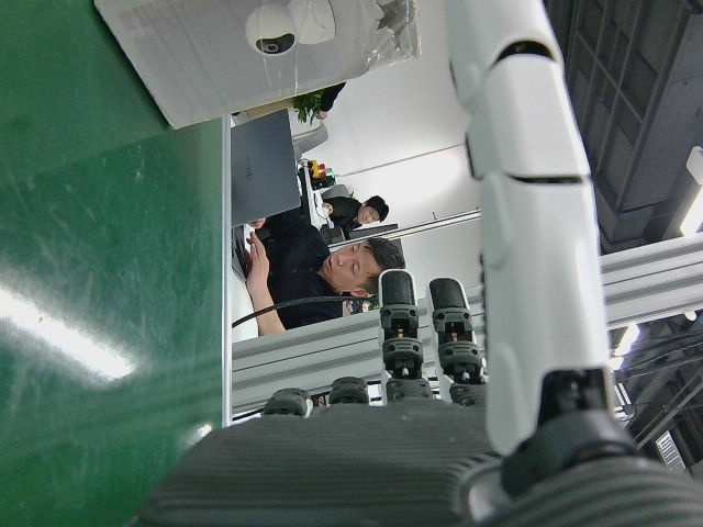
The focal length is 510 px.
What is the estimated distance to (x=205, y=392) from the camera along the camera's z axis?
28.8 cm

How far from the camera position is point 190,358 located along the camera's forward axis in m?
0.28

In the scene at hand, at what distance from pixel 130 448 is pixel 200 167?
0.23 m

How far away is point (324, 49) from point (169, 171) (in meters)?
0.12

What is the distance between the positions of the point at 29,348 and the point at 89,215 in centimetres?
7.0

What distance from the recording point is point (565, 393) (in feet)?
0.21

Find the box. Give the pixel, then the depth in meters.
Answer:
[252,55], 0.282 meters

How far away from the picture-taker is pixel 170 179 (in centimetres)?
30.3

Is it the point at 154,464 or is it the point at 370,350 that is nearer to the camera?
the point at 154,464

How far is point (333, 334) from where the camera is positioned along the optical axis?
0.47 m

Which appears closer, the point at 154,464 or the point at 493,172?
the point at 493,172

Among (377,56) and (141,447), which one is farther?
(377,56)

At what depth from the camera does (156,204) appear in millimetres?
274

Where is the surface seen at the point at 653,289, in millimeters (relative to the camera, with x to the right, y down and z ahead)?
(259, 19, 438)

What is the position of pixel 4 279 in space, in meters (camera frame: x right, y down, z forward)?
(-0.101, 0.004, 0.147)

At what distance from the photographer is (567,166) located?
0.07 metres

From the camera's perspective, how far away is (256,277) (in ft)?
4.40

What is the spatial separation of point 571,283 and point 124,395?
0.19 meters
